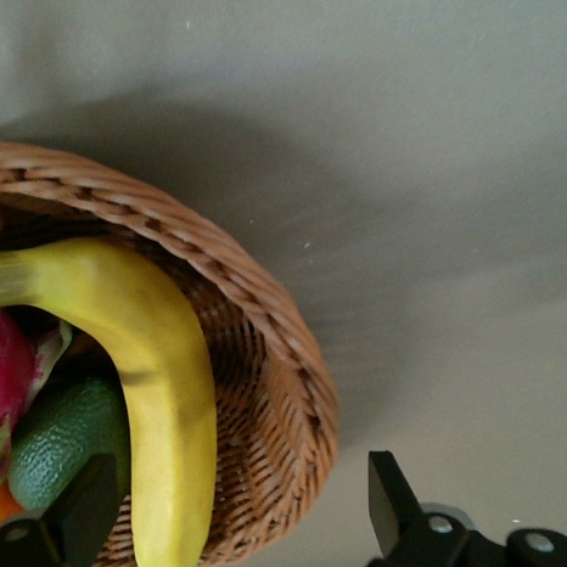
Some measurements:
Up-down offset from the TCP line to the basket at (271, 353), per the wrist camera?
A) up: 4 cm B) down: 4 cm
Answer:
A
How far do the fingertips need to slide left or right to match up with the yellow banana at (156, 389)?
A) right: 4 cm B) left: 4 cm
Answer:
B
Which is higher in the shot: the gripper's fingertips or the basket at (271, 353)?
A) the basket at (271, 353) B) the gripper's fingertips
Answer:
A
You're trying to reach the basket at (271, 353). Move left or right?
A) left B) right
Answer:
B
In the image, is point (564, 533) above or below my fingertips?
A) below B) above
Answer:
A
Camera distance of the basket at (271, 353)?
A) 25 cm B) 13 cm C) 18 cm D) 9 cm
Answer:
C
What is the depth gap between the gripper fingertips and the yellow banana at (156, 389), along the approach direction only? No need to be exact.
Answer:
4 cm
